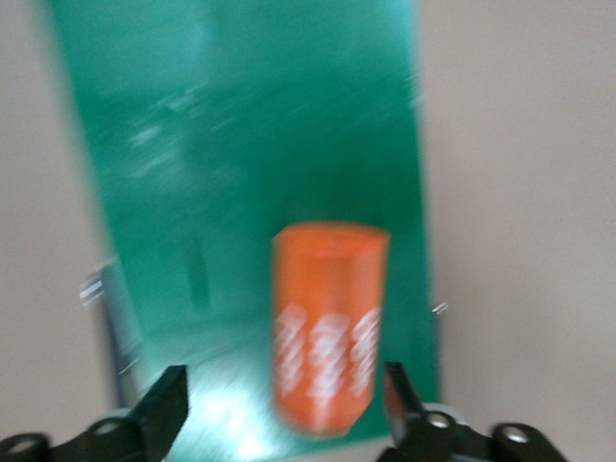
wrist-cam end effector alignment to the orange cylinder near (327, 328)	0.7 inches to the right, 1.0 inches up.
